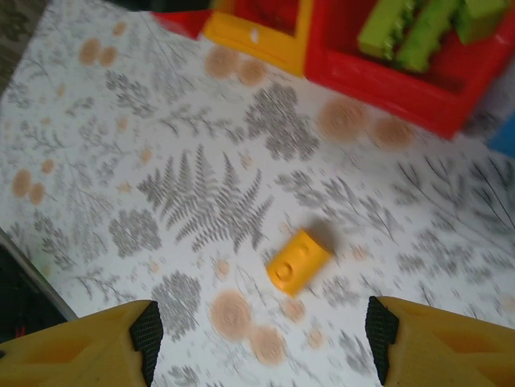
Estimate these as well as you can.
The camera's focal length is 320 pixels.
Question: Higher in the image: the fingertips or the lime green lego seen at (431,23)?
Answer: the lime green lego seen at (431,23)

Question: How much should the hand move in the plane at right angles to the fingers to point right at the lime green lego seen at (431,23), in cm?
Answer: 12.3 right and 8.7 up

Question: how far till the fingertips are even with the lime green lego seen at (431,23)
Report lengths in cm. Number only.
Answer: 18.1

